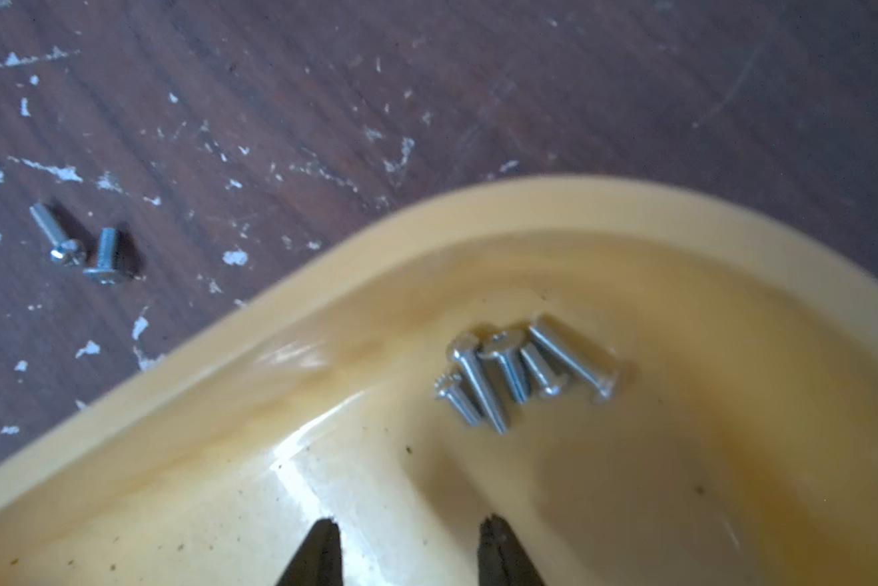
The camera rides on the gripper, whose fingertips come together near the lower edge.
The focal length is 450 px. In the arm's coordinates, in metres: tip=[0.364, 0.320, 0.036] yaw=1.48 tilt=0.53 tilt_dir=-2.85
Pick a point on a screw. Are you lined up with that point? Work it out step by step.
Screw: at (462, 352)
Where the gripper would land: (423, 504)
Error right in the image ≈ 0.011 m
Error up in the image ≈ 0.038 m
Image right, in the arm's axes = (cos(yaw), sin(yaw)) = (cos(1.48), sin(1.48)) = (0.091, 0.996)
Image up, in the arm's axes = (-sin(yaw), cos(yaw)) = (-0.996, 0.091)
Move = error right · image right + error up · image up = 0.011 · (0.091, 0.996) + 0.038 · (-0.996, 0.091) = (-0.037, 0.014) m
New position = tip + move = (0.364, 0.320) + (-0.037, 0.014) = (0.327, 0.334) m
Distance to move = √((-0.037)² + 0.014²) = 0.040 m
Lined up (within 0.02 m)? 0.040 ≥ 0.02, so no
